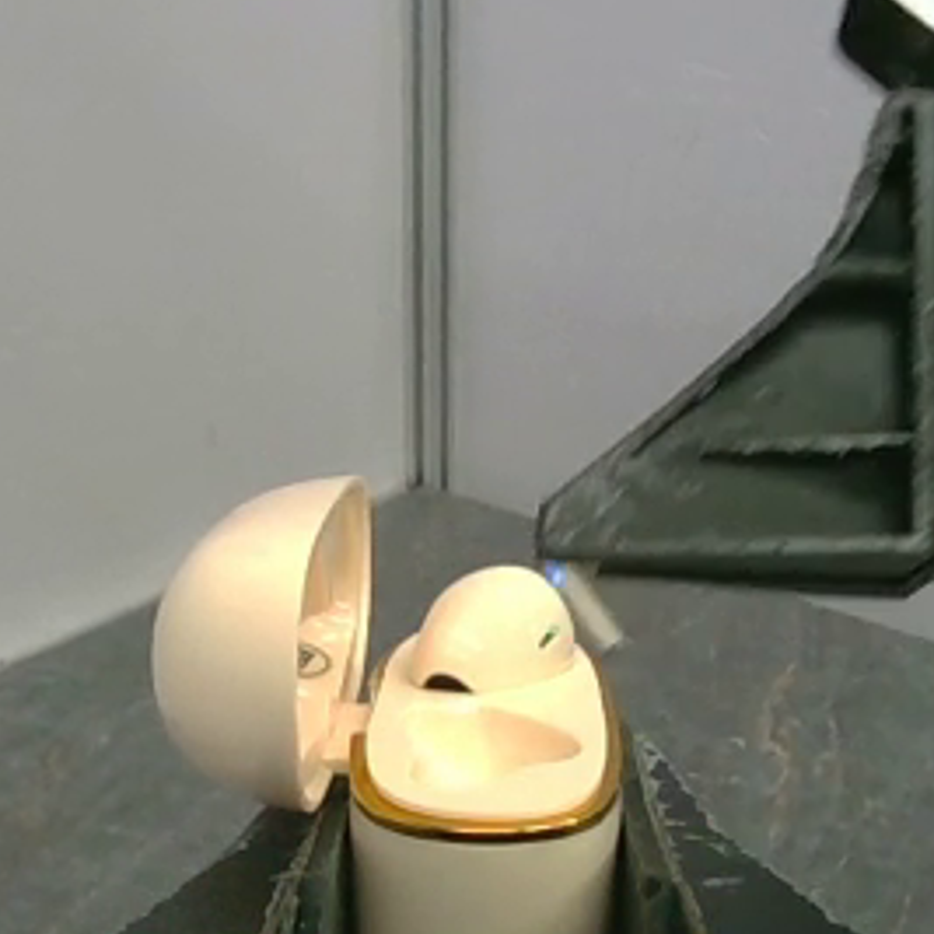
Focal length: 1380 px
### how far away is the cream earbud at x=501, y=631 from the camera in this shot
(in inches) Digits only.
4.9

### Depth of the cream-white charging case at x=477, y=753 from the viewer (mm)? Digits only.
112

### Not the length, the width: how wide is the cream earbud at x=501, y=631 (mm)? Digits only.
14

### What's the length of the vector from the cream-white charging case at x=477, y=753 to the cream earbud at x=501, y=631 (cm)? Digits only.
1.7

